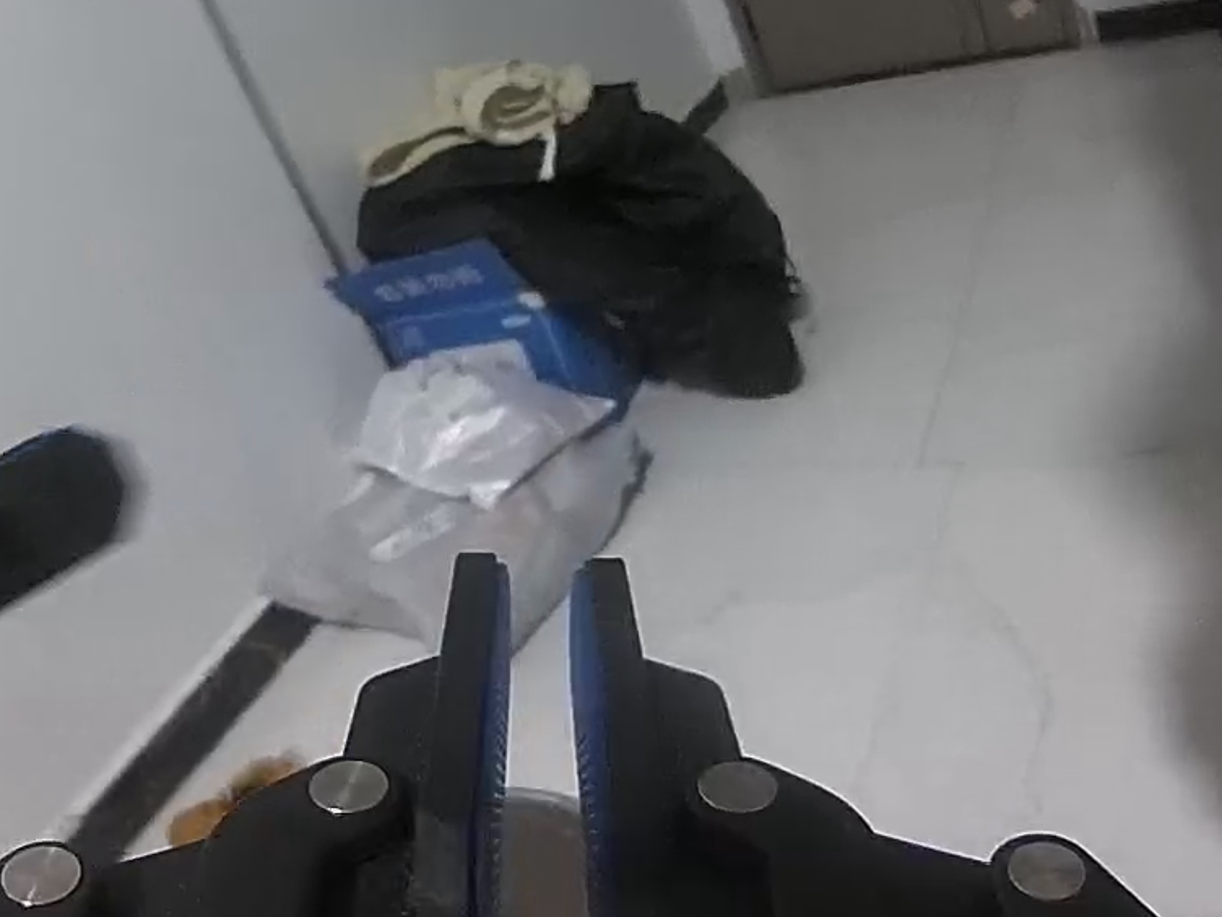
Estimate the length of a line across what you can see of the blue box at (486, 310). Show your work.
True size ~ 37.8 cm
Opposite edges: (329, 282), (603, 332)
Apparent size = sqrt((603 - 329)**2 + (332 - 282)**2) = 279 px
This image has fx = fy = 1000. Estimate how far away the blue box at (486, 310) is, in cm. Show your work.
Distance from the camera = focal length * true size / apparent size = 1000 * 37.8 / 279 = 135.5 cm
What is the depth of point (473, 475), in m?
1.179
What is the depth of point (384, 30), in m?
1.507
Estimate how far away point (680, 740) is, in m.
0.085
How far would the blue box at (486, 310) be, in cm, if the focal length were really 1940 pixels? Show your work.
Distance from the camera = focal length * true size / apparent size = 1940 * 37.8 / 279 = 262.8 cm
